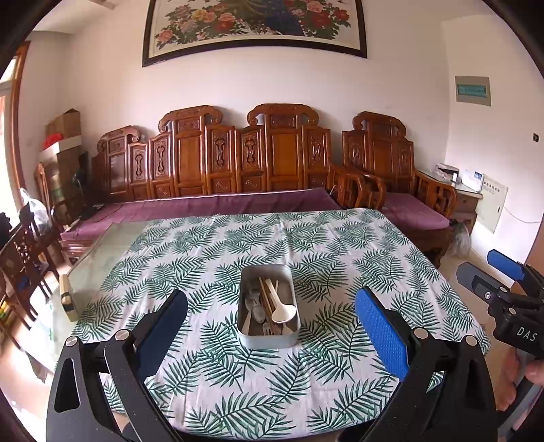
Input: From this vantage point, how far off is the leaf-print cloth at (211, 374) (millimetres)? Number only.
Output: 315
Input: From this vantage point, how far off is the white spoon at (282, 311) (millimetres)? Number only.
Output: 433
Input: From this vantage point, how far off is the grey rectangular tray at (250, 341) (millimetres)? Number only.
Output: 353
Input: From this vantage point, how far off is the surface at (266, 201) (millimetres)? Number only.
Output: 1312
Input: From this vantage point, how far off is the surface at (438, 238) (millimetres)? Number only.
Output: 1071
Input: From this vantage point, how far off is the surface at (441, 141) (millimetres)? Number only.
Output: 1433
